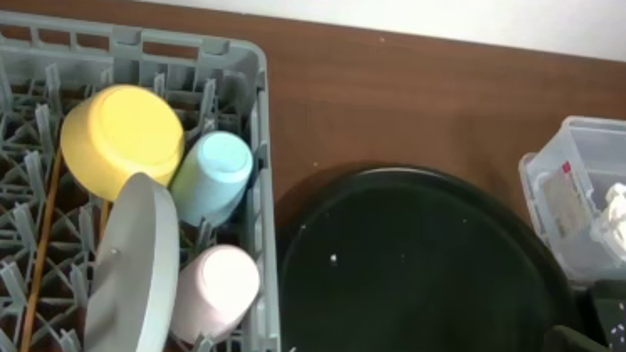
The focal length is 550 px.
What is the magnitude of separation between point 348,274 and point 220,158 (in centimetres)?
19.7

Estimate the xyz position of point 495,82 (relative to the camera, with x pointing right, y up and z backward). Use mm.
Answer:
(274, 141, -839)

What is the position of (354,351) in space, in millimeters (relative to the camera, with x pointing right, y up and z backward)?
(41, -176, -555)

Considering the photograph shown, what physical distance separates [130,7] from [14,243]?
0.364 metres

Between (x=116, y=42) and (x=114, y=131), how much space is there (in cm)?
14.2

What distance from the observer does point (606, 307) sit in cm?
67.0

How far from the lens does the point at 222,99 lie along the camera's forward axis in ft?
2.124

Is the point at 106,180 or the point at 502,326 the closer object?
the point at 106,180

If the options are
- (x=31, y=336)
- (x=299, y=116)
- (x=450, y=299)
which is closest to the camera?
(x=31, y=336)

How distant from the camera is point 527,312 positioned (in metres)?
0.637

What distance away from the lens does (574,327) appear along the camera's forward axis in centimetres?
62.9

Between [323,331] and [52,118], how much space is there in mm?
369

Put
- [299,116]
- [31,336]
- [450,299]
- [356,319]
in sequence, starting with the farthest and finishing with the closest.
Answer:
[299,116], [450,299], [356,319], [31,336]

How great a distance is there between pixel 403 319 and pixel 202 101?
1.108 feet

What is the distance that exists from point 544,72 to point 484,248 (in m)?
0.371

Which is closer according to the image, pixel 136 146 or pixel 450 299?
pixel 136 146

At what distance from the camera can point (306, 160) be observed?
0.664 meters

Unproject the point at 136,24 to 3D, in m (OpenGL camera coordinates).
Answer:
(-0.233, 0.200, -0.700)

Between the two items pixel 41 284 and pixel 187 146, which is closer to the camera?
pixel 41 284

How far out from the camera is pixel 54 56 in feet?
1.879

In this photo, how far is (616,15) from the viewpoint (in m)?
0.863

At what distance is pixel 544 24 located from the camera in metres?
0.861

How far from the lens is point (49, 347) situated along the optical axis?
0.469 metres
